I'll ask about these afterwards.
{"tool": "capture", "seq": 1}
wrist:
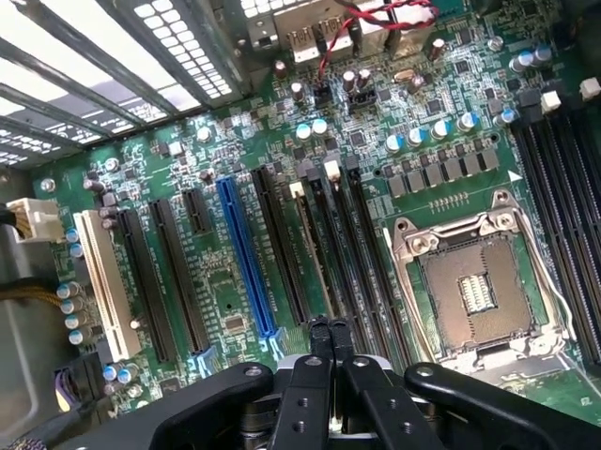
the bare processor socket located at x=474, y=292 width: 77 mm
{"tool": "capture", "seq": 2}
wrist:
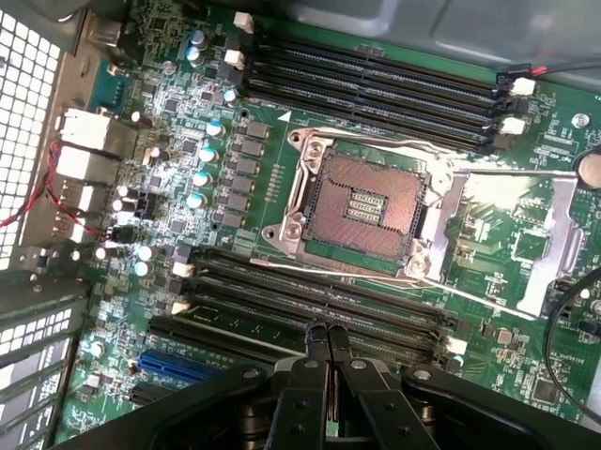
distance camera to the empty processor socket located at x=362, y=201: 205 mm
